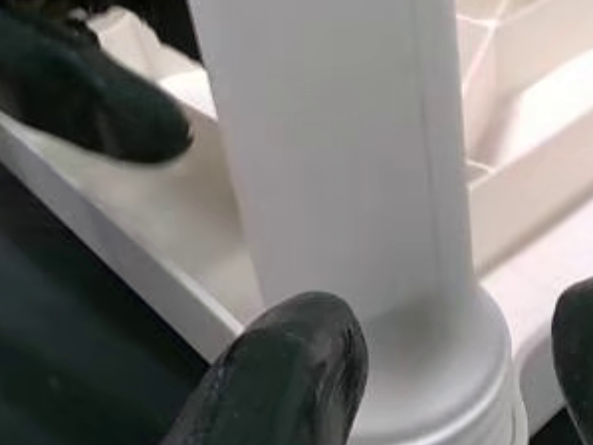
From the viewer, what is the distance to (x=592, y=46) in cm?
31.3

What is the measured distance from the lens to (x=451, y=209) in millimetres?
123

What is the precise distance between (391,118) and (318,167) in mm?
13

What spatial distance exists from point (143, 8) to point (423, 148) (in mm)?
151

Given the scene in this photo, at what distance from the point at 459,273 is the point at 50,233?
0.21 meters

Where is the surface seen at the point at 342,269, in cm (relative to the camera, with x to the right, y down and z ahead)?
(0.7, 0.7, 12.4)

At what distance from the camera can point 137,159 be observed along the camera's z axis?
0.579 ft

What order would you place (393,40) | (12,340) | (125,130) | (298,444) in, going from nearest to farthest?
1. (298,444)
2. (393,40)
3. (125,130)
4. (12,340)

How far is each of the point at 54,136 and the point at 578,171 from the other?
128mm

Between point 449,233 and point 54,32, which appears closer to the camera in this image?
point 449,233

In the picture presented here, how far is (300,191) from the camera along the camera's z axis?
11.9cm

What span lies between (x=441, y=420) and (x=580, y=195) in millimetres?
95

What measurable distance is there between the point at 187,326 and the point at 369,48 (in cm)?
13.2

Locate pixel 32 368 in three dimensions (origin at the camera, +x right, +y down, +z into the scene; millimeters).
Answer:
(-73, 41, 233)

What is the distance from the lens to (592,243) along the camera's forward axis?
0.623 ft

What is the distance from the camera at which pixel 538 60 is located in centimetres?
30.0

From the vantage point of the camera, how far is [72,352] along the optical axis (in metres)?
0.24

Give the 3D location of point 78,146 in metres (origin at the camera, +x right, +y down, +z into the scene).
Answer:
(-0.047, -0.017, 0.181)

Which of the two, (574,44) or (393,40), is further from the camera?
(574,44)

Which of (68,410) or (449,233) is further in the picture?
(68,410)

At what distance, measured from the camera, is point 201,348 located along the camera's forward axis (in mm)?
221

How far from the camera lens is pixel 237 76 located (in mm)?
114

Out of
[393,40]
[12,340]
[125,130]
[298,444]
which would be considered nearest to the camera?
[298,444]
